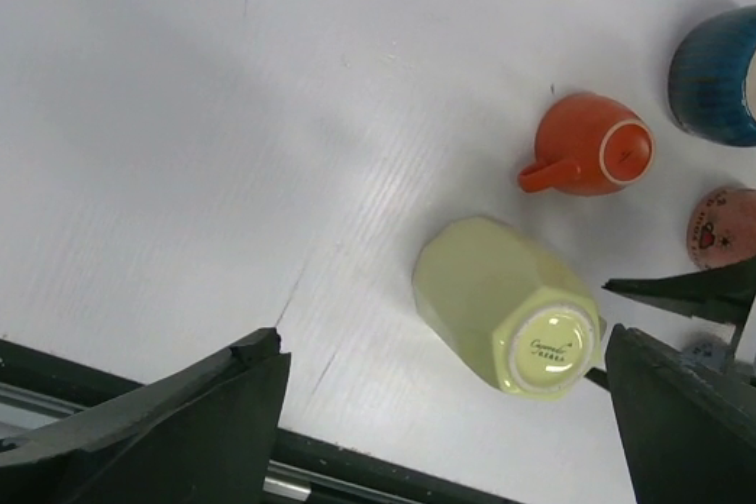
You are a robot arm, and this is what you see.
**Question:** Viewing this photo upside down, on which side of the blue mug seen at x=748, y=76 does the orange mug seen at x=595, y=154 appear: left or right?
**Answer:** right

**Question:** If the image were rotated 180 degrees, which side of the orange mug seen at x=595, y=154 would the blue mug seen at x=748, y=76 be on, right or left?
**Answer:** left

